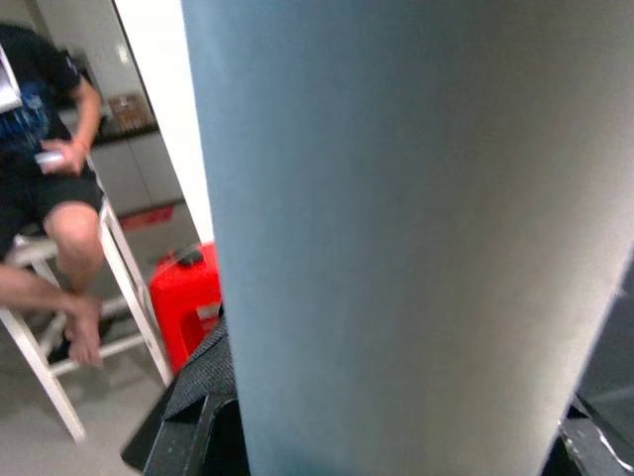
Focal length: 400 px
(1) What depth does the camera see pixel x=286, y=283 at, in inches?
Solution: about 1.9 in
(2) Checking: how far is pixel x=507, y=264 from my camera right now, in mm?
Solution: about 42 mm
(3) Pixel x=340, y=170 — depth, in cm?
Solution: about 4.0 cm
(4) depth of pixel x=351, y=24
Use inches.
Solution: about 1.4 in
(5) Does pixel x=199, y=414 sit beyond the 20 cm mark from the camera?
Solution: no
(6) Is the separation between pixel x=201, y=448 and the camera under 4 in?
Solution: yes
